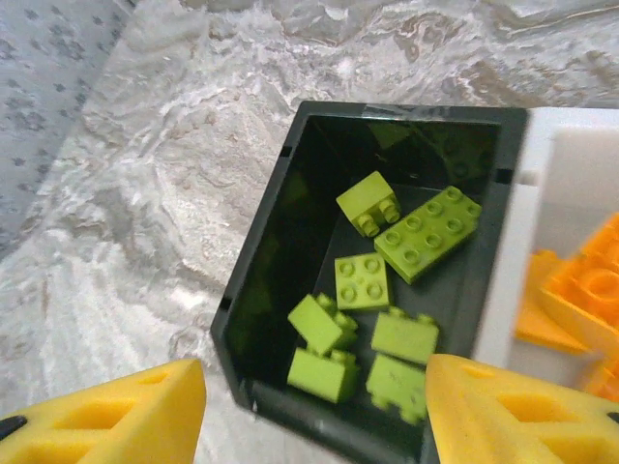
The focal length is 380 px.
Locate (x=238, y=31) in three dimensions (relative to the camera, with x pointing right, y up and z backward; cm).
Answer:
(-7.8, 21.7, -40.5)

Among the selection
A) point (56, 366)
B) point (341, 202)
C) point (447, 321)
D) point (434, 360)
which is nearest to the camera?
point (434, 360)

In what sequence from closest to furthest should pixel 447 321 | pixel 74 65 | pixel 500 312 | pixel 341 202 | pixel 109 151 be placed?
pixel 500 312 < pixel 447 321 < pixel 341 202 < pixel 109 151 < pixel 74 65

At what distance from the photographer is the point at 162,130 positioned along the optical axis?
1.311 feet

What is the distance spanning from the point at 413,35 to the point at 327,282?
0.213 meters

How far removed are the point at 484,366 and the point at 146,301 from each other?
30.5cm

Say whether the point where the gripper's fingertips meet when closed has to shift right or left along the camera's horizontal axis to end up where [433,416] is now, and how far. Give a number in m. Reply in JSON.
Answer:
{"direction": "right", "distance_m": 0.028}

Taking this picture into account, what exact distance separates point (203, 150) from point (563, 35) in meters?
0.299

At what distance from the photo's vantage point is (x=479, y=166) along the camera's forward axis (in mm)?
204

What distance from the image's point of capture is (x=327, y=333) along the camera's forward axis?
214mm

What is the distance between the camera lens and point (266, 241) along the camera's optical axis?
0.676 feet

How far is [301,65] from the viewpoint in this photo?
34.6cm

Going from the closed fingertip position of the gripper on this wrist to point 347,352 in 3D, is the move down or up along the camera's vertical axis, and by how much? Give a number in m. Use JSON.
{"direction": "down", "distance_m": 0.038}

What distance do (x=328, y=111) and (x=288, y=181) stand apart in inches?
1.75

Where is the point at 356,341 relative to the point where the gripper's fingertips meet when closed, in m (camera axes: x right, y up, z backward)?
(0.027, -0.033, -0.141)

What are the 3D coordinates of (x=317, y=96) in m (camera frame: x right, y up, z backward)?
(0.006, 0.117, -0.325)

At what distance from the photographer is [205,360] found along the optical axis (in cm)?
28.1

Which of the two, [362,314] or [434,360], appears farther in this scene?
[362,314]

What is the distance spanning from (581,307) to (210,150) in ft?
1.020

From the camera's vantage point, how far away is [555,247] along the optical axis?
207mm

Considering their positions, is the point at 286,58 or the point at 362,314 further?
the point at 286,58

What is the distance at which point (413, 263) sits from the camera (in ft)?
0.685

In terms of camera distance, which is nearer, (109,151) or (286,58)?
(286,58)

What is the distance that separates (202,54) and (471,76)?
292 mm

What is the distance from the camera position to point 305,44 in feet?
1.162

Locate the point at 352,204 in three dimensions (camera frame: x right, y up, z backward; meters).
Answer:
(0.026, 0.017, -0.235)

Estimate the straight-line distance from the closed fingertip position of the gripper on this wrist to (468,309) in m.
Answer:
0.081
